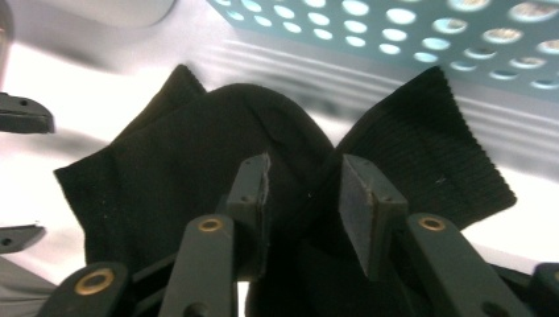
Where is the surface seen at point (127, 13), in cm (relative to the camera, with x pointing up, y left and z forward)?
(8.4, 8.8, 16.6)

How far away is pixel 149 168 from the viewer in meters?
0.158

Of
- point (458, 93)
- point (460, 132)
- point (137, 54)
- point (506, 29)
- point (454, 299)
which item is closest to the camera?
point (454, 299)

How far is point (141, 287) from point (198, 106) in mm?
103

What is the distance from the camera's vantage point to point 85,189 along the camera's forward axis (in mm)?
162

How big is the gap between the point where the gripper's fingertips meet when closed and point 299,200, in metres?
0.011

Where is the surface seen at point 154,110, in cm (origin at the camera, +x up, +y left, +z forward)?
(2.8, 7.2, 16.6)

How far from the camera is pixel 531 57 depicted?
0.094m

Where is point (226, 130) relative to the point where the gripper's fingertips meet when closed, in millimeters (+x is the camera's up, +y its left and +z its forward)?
(21, 35, 32)

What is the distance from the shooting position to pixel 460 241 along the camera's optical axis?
0.061m

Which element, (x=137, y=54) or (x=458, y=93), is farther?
(x=137, y=54)

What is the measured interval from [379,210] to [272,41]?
0.120 metres

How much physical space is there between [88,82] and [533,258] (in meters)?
0.265

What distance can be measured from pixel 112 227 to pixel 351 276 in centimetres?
13.8

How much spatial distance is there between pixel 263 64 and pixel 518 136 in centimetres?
12.9

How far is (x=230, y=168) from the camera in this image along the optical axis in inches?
5.71

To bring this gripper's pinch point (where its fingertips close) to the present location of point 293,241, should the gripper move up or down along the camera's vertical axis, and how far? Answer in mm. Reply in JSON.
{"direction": "down", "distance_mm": 25}

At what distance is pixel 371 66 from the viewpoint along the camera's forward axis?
0.146 m

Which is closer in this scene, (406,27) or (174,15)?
(406,27)

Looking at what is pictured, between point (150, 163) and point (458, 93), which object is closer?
point (458, 93)

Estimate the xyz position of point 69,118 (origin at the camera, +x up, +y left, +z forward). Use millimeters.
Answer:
(27, 142, 192)

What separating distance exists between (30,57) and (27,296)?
24.9cm

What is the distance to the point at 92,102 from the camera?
18.7 cm

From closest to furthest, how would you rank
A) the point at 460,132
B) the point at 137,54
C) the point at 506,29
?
the point at 506,29
the point at 460,132
the point at 137,54

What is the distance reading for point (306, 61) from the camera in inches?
6.05

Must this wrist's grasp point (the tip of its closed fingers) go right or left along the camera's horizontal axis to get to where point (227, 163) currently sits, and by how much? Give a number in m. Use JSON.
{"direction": "left", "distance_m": 0.035}

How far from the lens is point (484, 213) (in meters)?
0.113
